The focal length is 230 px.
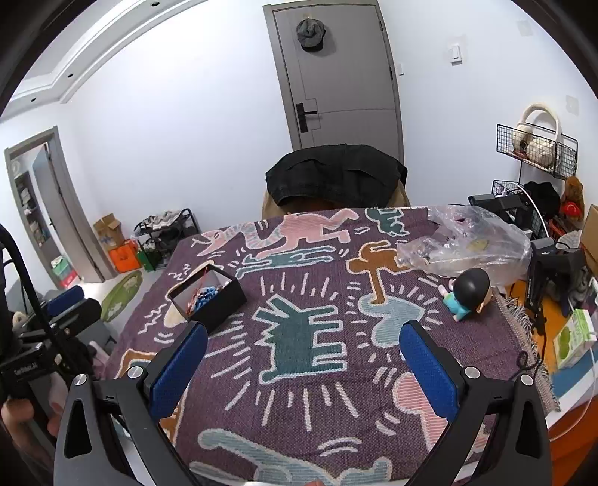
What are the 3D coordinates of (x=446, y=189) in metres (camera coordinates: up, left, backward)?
(0.390, -0.822, -1.096)

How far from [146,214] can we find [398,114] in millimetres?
2484

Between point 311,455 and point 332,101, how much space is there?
184.5cm

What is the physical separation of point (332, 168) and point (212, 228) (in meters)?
1.600

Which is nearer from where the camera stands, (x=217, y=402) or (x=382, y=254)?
(x=217, y=402)

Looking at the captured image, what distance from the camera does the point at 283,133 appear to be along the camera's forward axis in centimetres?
156.5

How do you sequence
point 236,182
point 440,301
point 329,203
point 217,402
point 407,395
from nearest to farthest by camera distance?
1. point 407,395
2. point 217,402
3. point 440,301
4. point 329,203
5. point 236,182

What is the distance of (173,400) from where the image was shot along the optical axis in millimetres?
68

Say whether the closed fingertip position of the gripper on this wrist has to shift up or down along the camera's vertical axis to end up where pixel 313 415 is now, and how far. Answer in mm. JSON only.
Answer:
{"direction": "down", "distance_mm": 160}

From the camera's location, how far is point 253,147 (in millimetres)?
1627

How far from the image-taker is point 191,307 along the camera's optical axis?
39.8 cm

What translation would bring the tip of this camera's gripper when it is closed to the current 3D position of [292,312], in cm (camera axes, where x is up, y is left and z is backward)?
(-5.9, 2.0, -26.1)

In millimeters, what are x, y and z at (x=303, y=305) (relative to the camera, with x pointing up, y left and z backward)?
(-84, -2, -401)

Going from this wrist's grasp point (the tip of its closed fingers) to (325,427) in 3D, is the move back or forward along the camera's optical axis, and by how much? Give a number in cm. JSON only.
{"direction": "forward", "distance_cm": 9.3}

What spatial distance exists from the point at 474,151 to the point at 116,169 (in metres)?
2.809

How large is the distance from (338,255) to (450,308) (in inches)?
10.26

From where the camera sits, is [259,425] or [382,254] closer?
[259,425]

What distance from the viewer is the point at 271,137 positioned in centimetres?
158.5

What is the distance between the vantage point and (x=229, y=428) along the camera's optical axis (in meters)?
0.231

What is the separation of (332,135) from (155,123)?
4.942 ft

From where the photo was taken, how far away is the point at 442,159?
1050mm

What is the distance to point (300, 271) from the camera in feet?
1.571

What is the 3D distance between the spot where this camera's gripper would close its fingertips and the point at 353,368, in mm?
203

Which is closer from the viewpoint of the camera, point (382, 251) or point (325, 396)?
point (325, 396)

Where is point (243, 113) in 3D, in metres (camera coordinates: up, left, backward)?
(1.094, 0.447, -1.459)

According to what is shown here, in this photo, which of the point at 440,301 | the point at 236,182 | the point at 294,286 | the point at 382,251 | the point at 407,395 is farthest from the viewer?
the point at 236,182

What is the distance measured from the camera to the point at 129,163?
5.248 feet
